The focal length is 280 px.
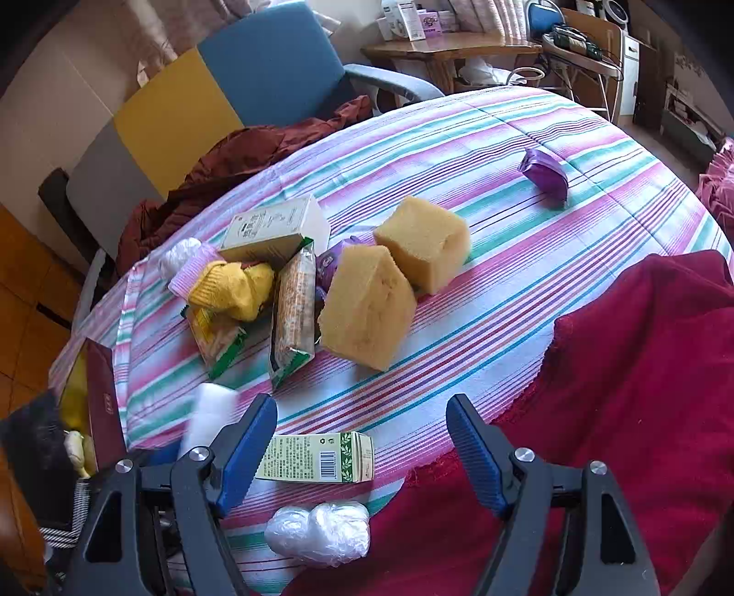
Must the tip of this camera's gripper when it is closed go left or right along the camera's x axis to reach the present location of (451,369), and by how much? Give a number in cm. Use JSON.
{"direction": "right", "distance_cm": 5.9}

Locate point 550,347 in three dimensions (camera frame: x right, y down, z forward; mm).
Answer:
(115, 17, 143)

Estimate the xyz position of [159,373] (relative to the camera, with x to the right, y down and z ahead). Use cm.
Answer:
(-23.6, 6.3, 26.4)

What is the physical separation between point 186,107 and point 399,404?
3.274 feet

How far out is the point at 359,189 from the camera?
0.971ft

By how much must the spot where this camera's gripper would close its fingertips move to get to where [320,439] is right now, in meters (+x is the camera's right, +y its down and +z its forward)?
(-0.025, 0.033, 0.023)

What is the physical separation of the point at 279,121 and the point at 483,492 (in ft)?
3.25

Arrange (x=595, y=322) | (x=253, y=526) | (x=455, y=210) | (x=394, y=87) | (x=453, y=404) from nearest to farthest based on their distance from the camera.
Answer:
(x=453, y=404) → (x=595, y=322) → (x=253, y=526) → (x=455, y=210) → (x=394, y=87)

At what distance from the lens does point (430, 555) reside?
117 millimetres

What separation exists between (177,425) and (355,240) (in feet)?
0.82

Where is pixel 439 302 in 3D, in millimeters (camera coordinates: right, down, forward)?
(59, -12, 204)

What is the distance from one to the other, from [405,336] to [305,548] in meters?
0.15

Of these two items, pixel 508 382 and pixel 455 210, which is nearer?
pixel 508 382

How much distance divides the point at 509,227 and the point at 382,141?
0.749ft

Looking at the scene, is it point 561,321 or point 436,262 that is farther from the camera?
point 436,262

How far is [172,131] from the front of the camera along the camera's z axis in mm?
598

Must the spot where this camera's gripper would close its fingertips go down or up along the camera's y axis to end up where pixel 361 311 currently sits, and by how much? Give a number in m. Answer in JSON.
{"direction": "up", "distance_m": 0.041}

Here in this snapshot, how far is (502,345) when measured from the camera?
0.17 meters

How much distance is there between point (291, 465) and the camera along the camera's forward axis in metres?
0.15

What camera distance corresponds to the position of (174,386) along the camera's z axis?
24.8 cm

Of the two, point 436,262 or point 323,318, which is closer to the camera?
point 323,318

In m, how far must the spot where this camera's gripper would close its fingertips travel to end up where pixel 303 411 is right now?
0.09

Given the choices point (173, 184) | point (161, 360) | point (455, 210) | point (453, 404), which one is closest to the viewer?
point (453, 404)

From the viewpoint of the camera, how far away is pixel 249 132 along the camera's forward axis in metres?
0.44

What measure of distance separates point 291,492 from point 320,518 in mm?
53

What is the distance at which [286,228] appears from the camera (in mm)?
224

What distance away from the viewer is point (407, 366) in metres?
0.19
